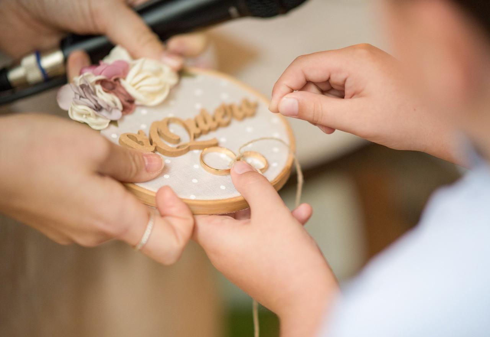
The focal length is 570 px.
[request] how long the thin silver ring on finger at (146, 233) in real life
Use a full sentence.
[reply] The length of the thin silver ring on finger at (146, 233) is about 22 mm.
[request] What's the real length of the wooden cursive lettering at (190, 127), longest dimension? Use a full sentence.
[reply] At its longest, the wooden cursive lettering at (190, 127) measures roughly 86 mm.
[request] Say the depth of the wooden cursive lettering at (190, 127). Use a full sentence.
[reply] From where the picture was taken, the wooden cursive lettering at (190, 127) is about 362 mm away.
